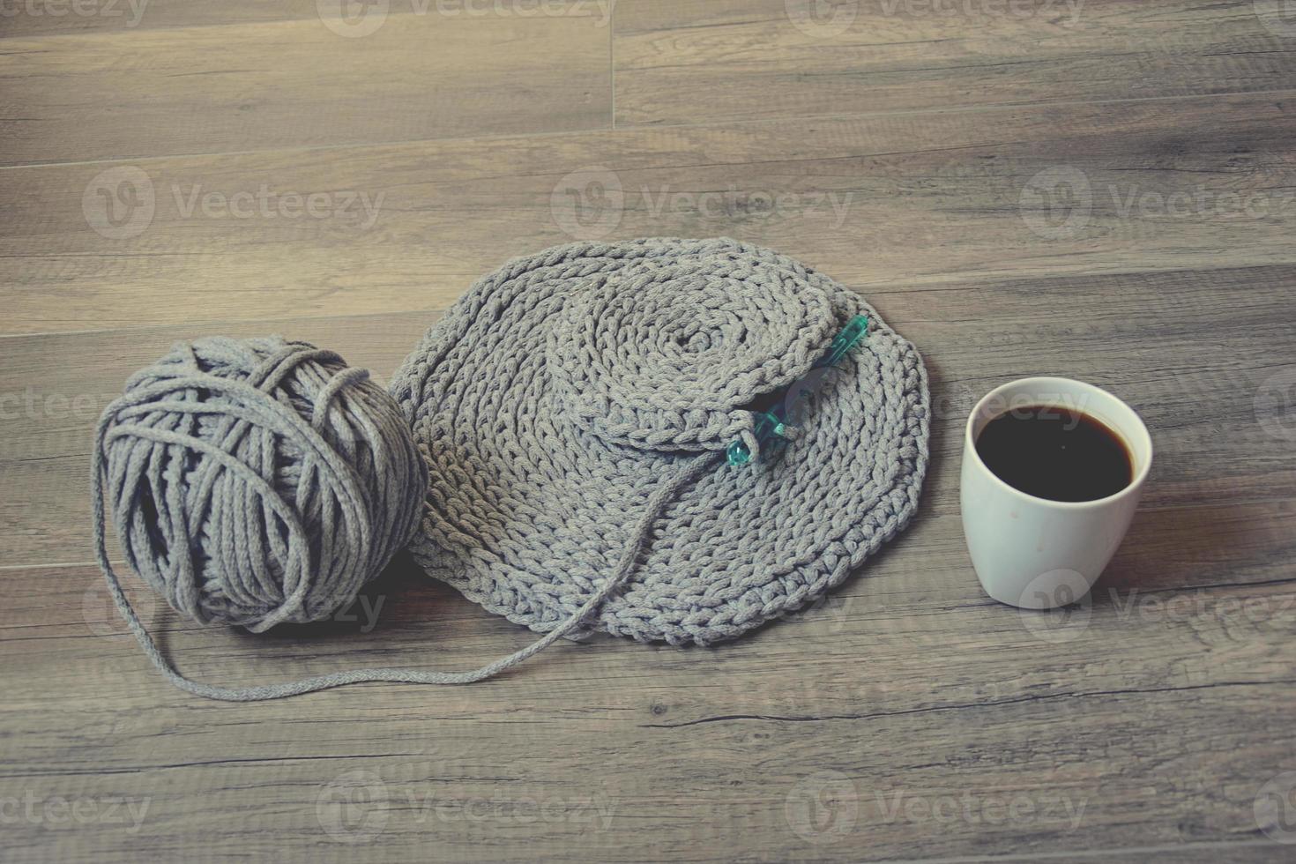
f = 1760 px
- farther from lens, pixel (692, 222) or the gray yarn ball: pixel (692, 222)
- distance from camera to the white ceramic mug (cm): 73.1
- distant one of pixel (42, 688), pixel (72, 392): pixel (72, 392)
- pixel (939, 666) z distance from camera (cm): 77.7
